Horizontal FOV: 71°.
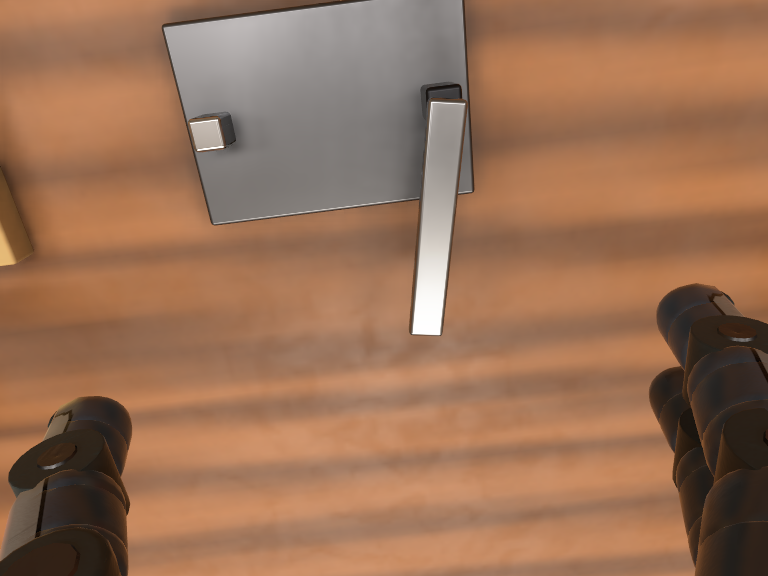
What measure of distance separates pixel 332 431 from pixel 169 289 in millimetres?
126

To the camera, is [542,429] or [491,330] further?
[542,429]

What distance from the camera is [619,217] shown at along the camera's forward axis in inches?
11.13

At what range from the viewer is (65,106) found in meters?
0.252

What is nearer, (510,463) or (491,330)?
(491,330)

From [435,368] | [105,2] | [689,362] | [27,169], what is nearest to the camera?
[689,362]

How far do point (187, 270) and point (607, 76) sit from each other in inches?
9.04

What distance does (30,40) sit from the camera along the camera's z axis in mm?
241

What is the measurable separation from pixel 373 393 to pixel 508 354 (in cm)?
8.2

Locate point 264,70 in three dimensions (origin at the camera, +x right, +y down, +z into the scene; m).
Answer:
(-0.052, -0.095, 0.238)

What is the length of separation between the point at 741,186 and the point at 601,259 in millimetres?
77

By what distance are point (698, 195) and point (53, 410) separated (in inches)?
14.82

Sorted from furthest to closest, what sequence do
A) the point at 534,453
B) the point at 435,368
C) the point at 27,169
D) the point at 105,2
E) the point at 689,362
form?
the point at 534,453 → the point at 435,368 → the point at 27,169 → the point at 105,2 → the point at 689,362

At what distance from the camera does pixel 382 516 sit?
35.7 cm

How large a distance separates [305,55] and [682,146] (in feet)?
0.617

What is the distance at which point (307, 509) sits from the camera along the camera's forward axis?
353 mm

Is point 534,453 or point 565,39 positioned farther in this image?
point 534,453

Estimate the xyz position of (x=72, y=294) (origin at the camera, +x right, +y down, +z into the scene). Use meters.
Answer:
(-0.166, 0.003, 0.289)

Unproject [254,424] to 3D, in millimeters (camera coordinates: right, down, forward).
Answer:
(-78, 82, 325)

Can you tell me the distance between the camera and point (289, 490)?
34.6 centimetres

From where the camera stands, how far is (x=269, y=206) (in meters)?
0.262

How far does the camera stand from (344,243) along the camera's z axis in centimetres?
28.3

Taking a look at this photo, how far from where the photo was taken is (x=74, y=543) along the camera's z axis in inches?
2.97
